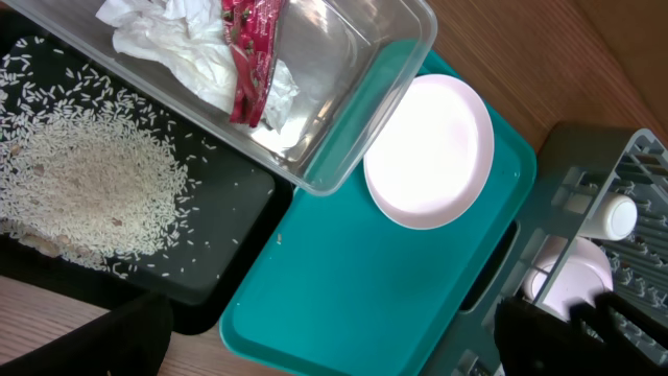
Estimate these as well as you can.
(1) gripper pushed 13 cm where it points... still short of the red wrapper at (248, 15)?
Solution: yes
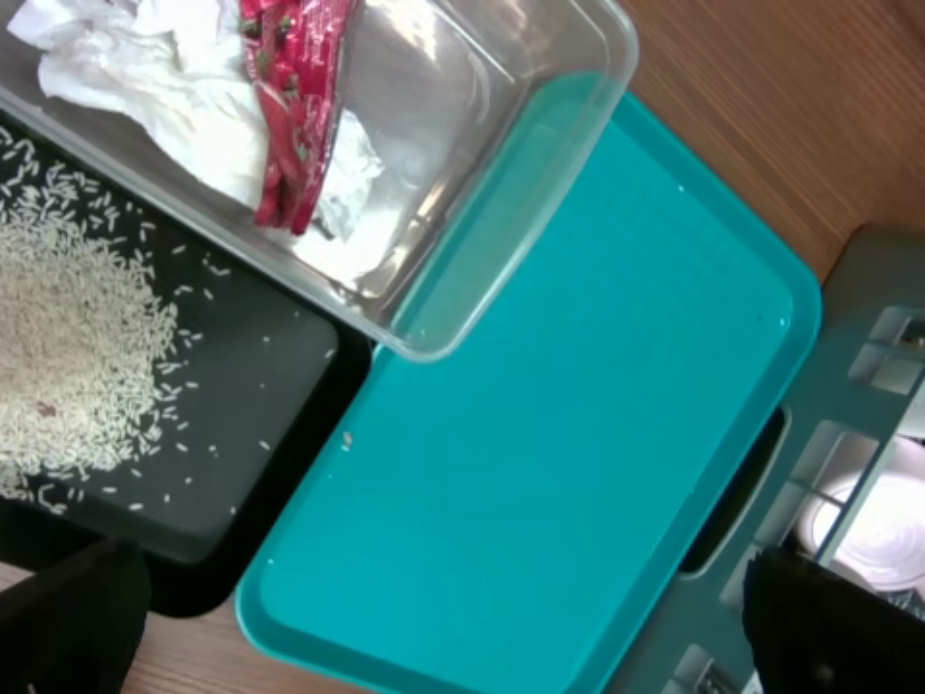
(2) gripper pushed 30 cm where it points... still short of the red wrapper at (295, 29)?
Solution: no
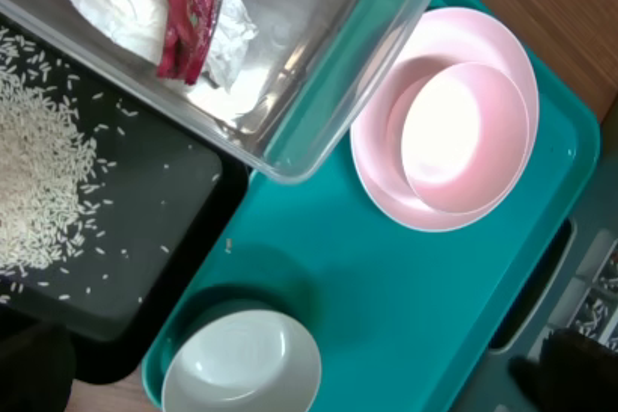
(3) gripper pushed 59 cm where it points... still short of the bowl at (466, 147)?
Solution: no
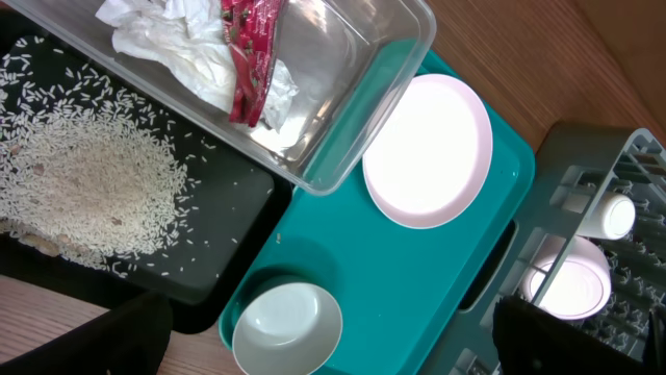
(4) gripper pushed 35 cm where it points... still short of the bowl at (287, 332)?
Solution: no
